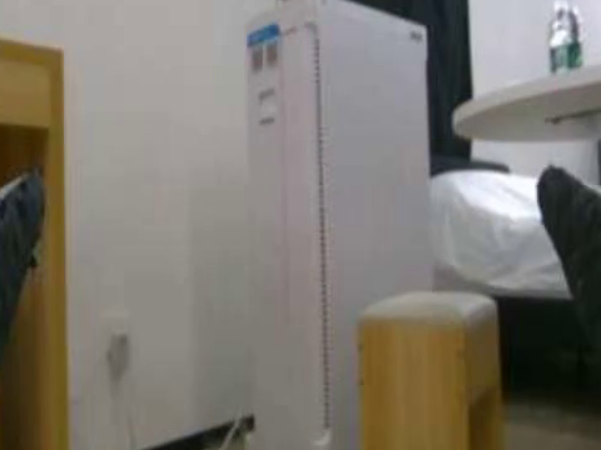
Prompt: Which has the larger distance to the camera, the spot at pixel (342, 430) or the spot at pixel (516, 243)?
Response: The spot at pixel (516, 243).

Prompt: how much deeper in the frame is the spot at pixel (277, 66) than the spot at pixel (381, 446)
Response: ~0.35 meters.

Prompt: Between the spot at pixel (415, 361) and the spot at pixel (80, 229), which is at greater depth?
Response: The spot at pixel (80, 229).

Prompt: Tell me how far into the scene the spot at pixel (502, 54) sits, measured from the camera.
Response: ~3.93 meters.

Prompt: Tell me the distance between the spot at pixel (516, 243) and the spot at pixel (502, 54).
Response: ~1.93 meters.

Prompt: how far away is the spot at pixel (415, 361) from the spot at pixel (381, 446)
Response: ~0.17 meters.

